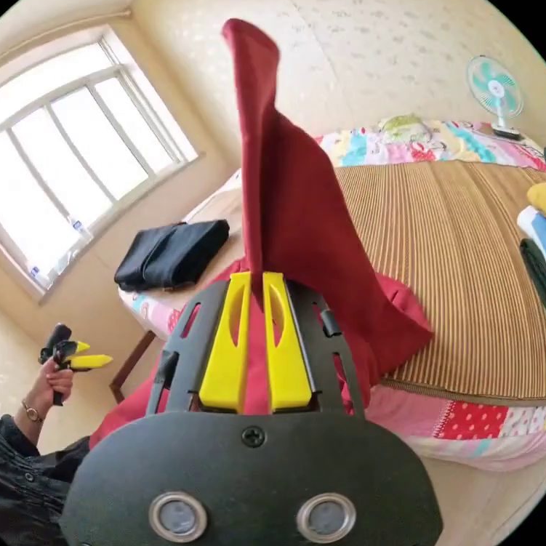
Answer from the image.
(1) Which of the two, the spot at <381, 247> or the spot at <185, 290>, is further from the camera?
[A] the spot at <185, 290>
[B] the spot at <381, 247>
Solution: A
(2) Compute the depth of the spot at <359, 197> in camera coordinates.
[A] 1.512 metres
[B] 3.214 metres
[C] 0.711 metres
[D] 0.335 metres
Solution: C
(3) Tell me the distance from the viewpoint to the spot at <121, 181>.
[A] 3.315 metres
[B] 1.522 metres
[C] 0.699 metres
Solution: B
